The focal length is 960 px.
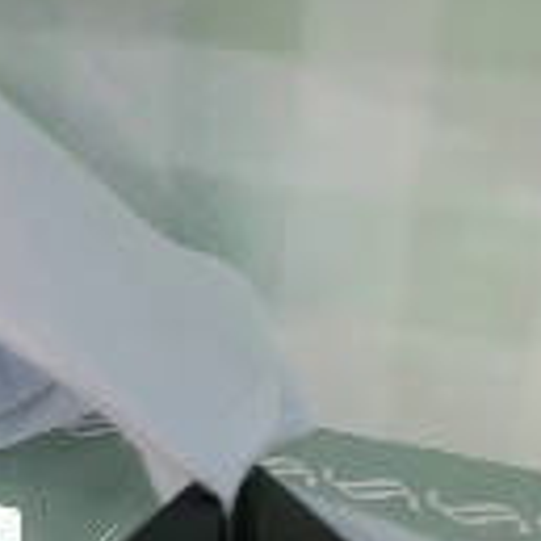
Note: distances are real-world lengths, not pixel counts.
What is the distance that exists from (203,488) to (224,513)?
0.012 metres

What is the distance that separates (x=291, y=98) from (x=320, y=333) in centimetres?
7.6

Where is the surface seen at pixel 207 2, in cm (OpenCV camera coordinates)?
(-1.9, -8.1, 29.3)

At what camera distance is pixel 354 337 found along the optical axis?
0.312 metres

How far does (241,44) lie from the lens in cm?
29.4

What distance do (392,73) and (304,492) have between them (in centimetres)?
14.6

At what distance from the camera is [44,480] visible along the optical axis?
0.360 metres

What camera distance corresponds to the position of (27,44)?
31.4 centimetres

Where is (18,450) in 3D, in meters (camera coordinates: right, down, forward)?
(-0.096, 0.069, 0.361)

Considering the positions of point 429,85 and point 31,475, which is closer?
point 429,85

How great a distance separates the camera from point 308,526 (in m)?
0.159

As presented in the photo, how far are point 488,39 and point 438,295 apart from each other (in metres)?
0.077

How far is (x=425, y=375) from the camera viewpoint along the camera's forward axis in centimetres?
30.8

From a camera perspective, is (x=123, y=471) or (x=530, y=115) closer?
(x=530, y=115)

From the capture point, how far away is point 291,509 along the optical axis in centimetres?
16.7

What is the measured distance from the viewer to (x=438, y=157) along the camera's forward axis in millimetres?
287

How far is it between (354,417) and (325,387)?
0.54 inches

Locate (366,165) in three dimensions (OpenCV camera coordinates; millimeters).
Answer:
(29, -32, 294)

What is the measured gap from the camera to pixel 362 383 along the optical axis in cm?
31.6
